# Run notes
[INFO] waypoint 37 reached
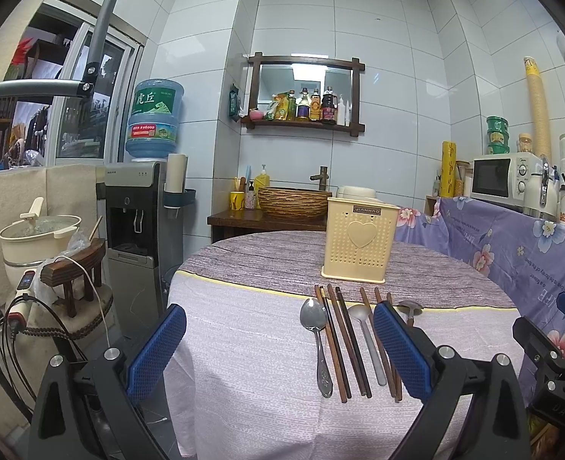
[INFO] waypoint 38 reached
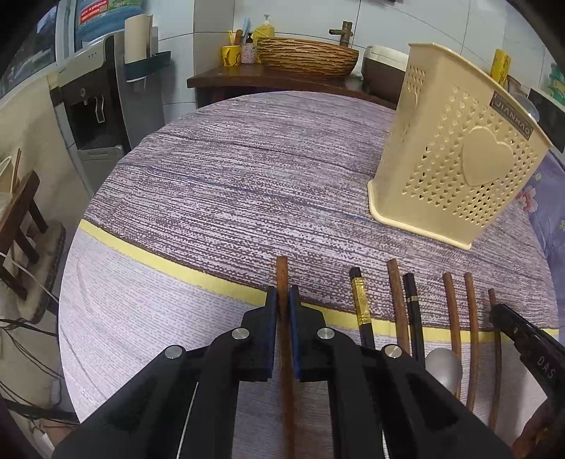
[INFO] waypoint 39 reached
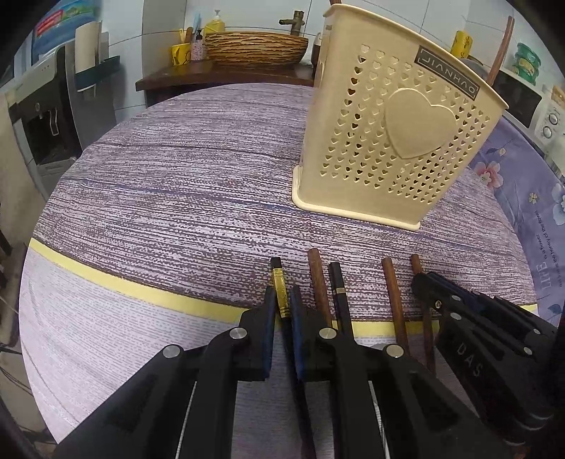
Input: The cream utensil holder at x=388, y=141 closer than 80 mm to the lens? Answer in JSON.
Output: {"value": false}
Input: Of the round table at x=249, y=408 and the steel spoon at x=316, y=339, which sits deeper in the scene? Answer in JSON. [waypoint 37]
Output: {"value": "steel spoon"}
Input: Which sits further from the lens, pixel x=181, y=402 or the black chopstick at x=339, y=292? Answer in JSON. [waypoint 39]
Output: {"value": "black chopstick at x=339, y=292"}
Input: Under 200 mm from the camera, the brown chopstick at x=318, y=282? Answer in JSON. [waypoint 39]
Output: {"value": true}
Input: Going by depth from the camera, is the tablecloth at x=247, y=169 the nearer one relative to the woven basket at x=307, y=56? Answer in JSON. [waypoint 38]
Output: {"value": true}
